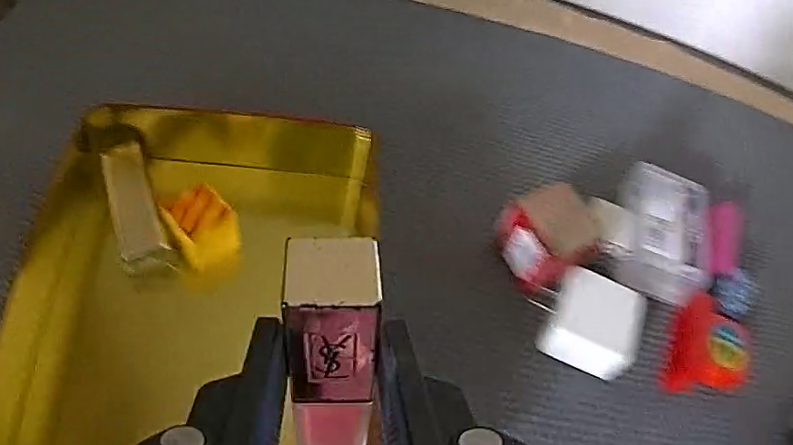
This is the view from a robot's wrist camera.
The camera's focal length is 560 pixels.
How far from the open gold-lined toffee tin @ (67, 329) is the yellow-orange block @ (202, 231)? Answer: About 0.097m
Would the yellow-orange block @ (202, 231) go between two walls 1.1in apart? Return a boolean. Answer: False
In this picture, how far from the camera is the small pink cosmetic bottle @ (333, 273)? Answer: About 0.117m
